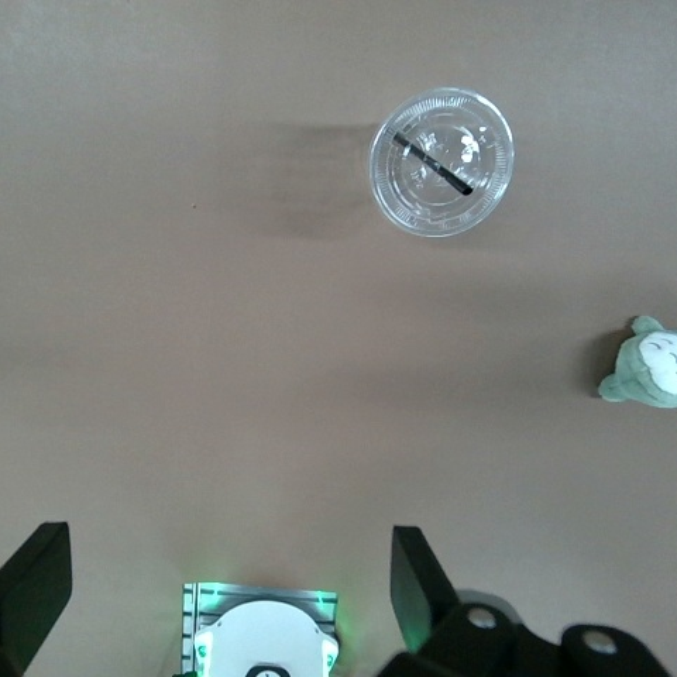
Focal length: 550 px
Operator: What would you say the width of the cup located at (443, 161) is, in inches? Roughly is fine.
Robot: 4 inches
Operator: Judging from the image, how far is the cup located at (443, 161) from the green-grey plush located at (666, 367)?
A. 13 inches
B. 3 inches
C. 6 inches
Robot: A. 13 inches
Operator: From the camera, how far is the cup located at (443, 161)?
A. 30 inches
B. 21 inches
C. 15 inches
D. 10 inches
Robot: C. 15 inches
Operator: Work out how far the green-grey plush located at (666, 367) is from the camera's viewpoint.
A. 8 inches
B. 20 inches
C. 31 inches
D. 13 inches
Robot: B. 20 inches
